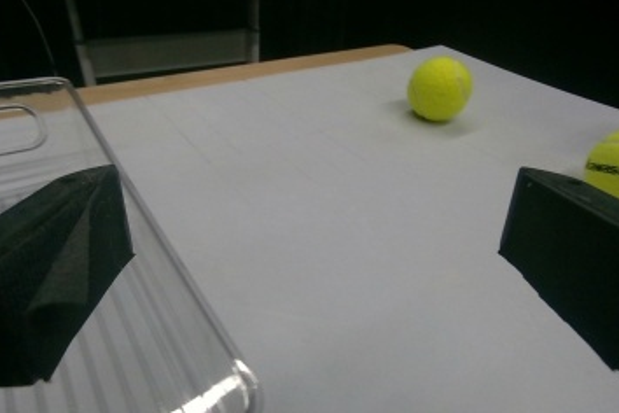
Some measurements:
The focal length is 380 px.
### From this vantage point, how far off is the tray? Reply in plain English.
The depth of the tray is 17.5 cm.

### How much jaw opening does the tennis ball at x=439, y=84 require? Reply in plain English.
The tennis ball at x=439, y=84 has a width of 6.4 cm.

